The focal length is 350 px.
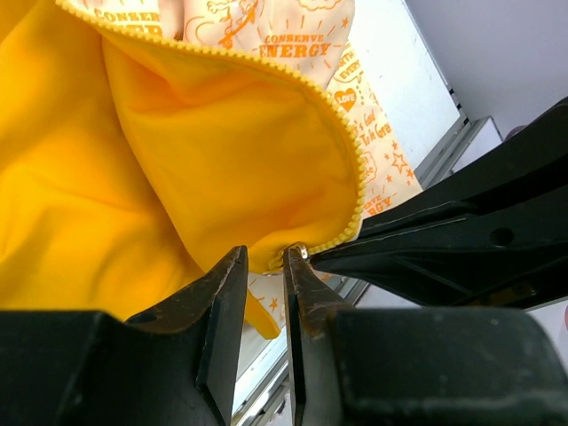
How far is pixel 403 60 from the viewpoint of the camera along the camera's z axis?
50.4 cm

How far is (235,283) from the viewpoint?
0.332ft

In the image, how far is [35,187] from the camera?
192 mm

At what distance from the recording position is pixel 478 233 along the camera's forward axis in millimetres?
143

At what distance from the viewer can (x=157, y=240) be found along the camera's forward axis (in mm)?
242

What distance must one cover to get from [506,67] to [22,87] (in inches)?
25.73

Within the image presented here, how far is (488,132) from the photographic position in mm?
616

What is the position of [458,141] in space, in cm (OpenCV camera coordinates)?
(30.3, -12.5, 57.9)

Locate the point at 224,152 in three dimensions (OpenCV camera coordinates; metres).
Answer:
(-0.026, -0.031, 0.171)

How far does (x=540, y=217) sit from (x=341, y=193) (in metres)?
0.08

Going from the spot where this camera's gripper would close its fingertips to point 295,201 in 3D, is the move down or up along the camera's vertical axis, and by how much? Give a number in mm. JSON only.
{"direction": "up", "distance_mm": 24}

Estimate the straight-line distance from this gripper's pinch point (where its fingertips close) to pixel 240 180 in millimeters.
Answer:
48

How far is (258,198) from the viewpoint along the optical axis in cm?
18.1

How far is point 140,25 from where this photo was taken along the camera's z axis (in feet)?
0.61

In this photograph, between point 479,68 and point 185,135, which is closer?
point 185,135

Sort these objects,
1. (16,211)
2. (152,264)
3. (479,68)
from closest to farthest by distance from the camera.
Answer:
(16,211), (152,264), (479,68)

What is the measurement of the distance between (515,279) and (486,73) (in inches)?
22.07

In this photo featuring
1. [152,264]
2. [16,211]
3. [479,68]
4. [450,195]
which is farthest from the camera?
[479,68]

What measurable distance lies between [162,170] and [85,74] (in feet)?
0.25

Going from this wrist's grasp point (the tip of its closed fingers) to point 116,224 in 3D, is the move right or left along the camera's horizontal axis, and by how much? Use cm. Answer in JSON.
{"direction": "left", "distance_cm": 9.7}

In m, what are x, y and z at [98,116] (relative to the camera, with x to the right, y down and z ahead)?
(-0.111, -0.062, 0.215)

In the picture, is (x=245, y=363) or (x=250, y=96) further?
(x=250, y=96)

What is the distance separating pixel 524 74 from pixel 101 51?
61.9 cm

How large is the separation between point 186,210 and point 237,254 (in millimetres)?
81

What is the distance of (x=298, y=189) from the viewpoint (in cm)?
17.2

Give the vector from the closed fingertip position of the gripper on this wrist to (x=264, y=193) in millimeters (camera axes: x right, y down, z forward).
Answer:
(-1, -28, 30)
